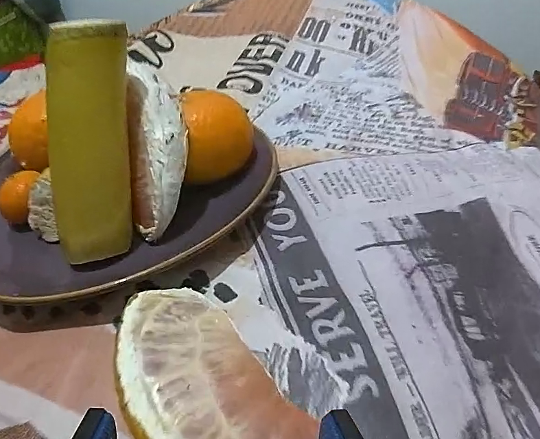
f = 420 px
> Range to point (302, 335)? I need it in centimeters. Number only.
15.7
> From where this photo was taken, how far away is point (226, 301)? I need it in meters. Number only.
0.174
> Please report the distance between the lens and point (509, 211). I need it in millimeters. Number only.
225
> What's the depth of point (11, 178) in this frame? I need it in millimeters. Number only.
217
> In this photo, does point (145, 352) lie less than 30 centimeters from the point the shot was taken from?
yes
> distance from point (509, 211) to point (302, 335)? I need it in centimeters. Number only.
15.6
